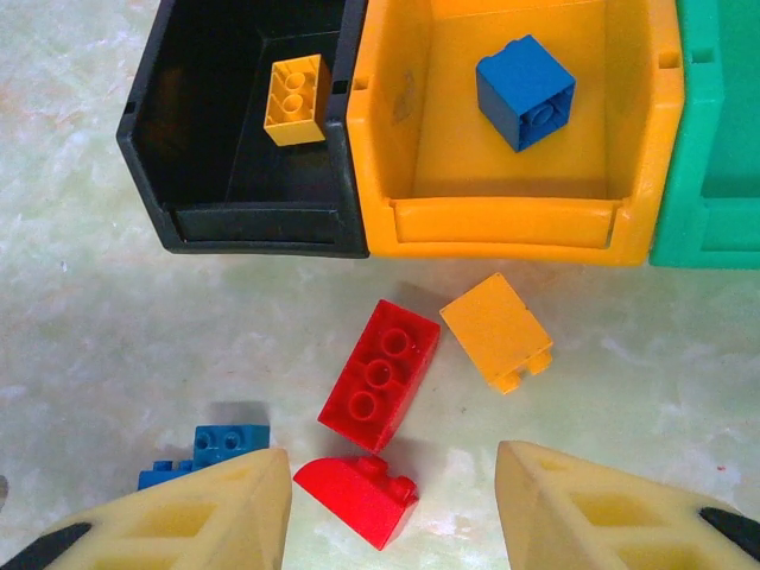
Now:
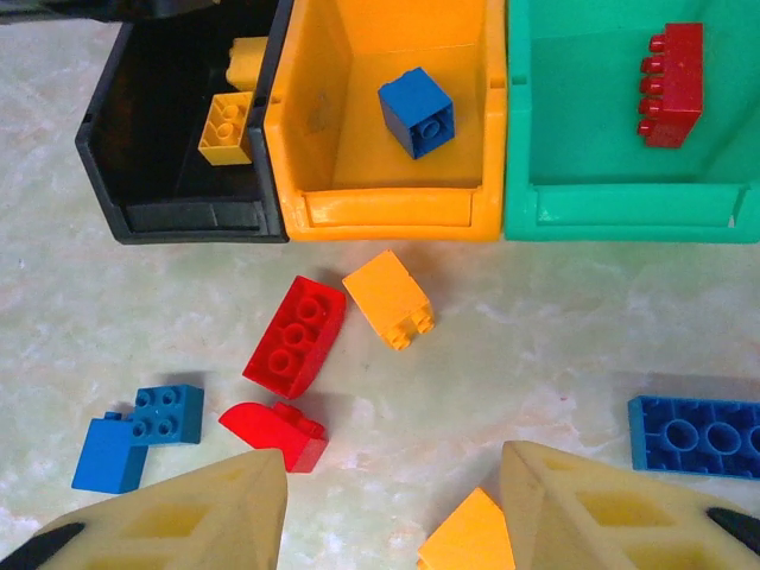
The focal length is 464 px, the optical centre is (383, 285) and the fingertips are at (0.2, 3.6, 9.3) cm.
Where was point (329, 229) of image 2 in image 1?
[421, 246]
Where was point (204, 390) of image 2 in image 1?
[270, 427]
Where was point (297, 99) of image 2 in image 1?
[384, 83]
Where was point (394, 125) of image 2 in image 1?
[496, 110]
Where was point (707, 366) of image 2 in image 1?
out of view
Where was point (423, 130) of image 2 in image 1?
[533, 116]
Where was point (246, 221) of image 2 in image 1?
[318, 232]
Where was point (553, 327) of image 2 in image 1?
[706, 373]
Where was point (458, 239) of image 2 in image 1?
[587, 262]
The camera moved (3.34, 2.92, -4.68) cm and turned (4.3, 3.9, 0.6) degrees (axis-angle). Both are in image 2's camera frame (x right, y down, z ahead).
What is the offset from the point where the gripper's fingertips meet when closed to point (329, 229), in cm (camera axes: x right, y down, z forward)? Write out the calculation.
Same point in image 1: (421, 246)
Lens distortion: small
Corrected for the turn = (421, 246) rotated by (-4.3, -3.9, -0.6) degrees = (389, 281)
Shift in x = 389 - 329 = 60 px
Pixels from centre = 389 - 383 = 6 px
Depth = (focal length × move right - pixels from centre × move ahead) / shift = (464 × 3.34 - 6 × (-4.68)) / 60 = (1549.76 - (-28.08)) / 60 = 1577.84 / 60 = 26.3 cm
Right of the camera = (x - centre x) × depth / focal length = (329 - 383) × 26.3 / 464 = -3.1 cm
Down from the camera = (y - centre y) × depth / focal length = (229 - 285) × 26.3 / 464 = -3.2 cm
Offset = (right, down, depth) - fingertips = (-3.1, -3.2, 26.3) - (0.2, 3.6, 9.3) = (-3.3, -6.8, 17.0) cm
If I closed now, would that point be between the fingertips? no
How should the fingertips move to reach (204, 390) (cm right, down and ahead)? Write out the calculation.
Same point in image 1: (270, 427)
Lens distortion: small
Corrected for the turn = (270, 427) rotated by (-4.3, -3.9, -0.6) degrees = (234, 471)
Shift in y = 471 - 390 = 81 px
Pixels from centre = 471 - 285 = 186 px
Depth = (focal length × move down - pixels from centre × move ahead) / shift = (464 × 2.92 - 186 × (-4.68)) / 81 = (1354.88 - (-870.48)) / 81 = 2225.36 / 81 = 27.5 cm
Right of the camera = (x - centre x) × depth / focal length = (204 - 383) × 27.5 / 464 = -10.6 cm
Down from the camera = (y - centre y) × depth / focal length = (390 - 285) × 27.5 / 464 = 6.2 cm
Offset = (right, down, depth) - fingertips = (-10.6, 6.2, 27.5) - (0.2, 3.6, 9.3) = (-10.8, 2.6, 18.2) cm
If I closed now, would that point be between the fingertips? no
